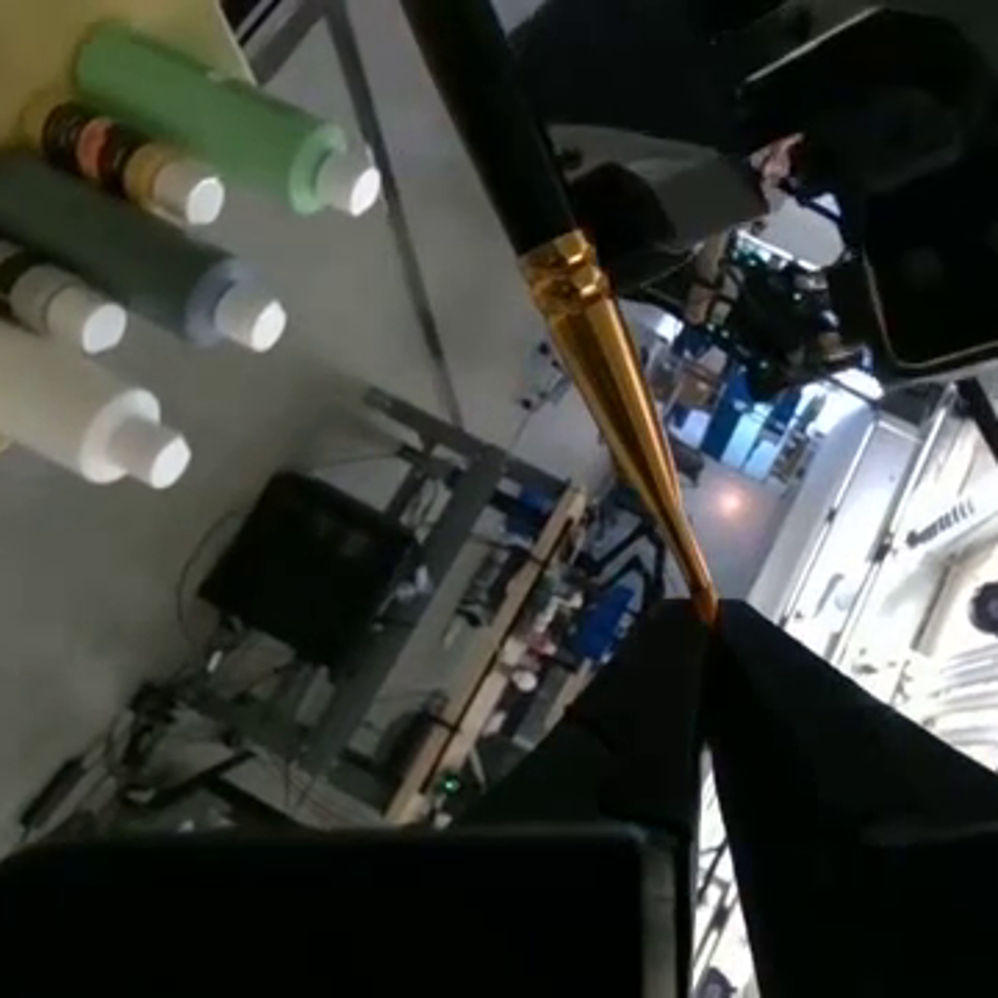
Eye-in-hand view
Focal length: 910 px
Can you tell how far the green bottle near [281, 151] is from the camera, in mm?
454 mm.
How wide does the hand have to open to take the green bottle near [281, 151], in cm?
4.6 cm.
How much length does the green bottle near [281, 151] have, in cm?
16.7 cm.
